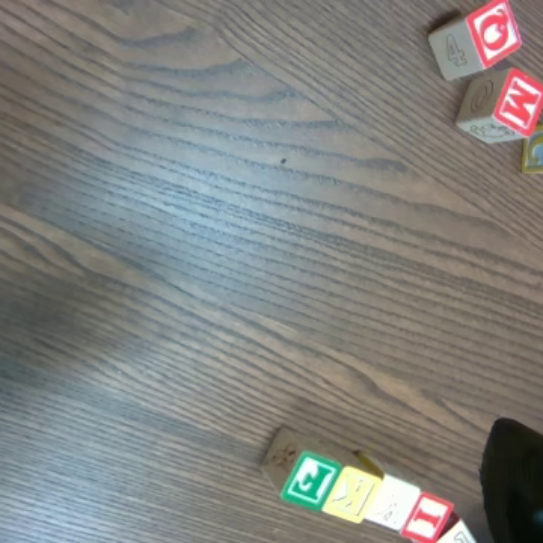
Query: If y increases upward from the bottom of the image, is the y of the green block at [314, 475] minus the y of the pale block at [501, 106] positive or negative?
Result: negative
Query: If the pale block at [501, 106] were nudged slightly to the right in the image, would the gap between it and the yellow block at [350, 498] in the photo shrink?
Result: no
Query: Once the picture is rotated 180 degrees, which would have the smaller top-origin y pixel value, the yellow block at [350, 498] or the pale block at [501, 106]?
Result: the yellow block
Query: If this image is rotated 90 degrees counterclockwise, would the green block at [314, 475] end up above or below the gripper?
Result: above
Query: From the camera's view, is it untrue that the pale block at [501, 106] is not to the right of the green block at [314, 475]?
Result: yes
